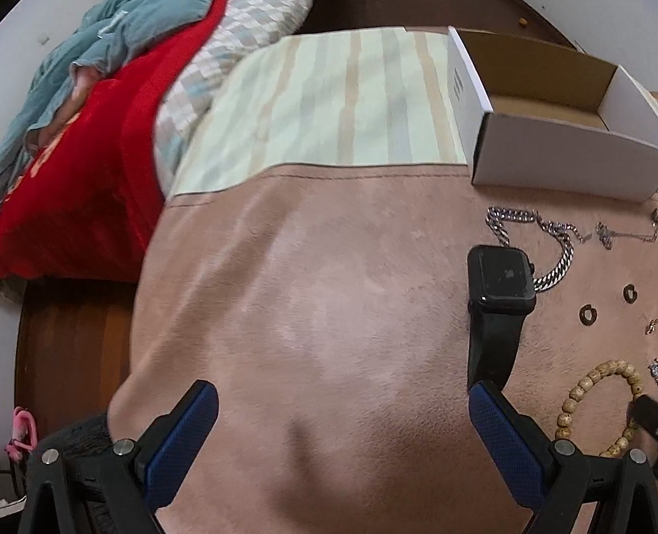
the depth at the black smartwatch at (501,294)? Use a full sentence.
The z-distance from the camera to the black smartwatch at (501,294) is 4.8 in.
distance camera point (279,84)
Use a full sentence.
The distance between the lens and point (279,84) is 11.6 in.
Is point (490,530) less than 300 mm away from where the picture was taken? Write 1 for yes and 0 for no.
1
